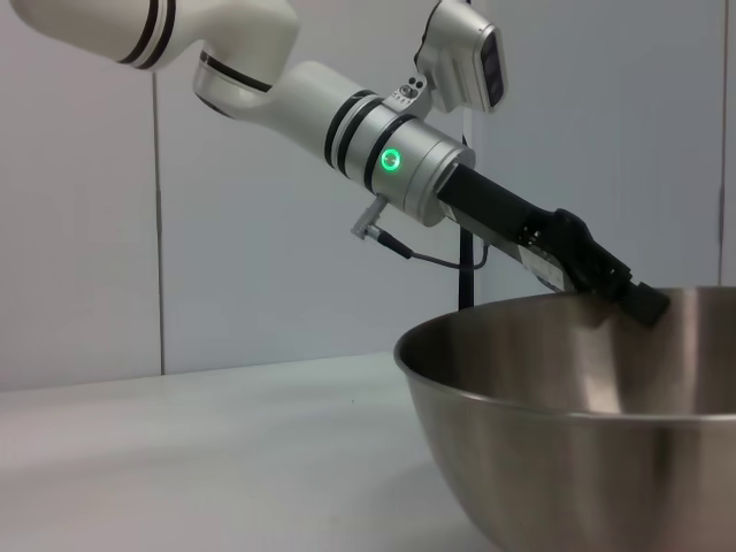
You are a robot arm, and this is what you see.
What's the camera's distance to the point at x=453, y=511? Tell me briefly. About 42.6 cm.
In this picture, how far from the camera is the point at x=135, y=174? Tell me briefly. Maybe 78.6 cm.
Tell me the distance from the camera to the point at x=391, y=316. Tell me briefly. 95.7 cm from the camera.
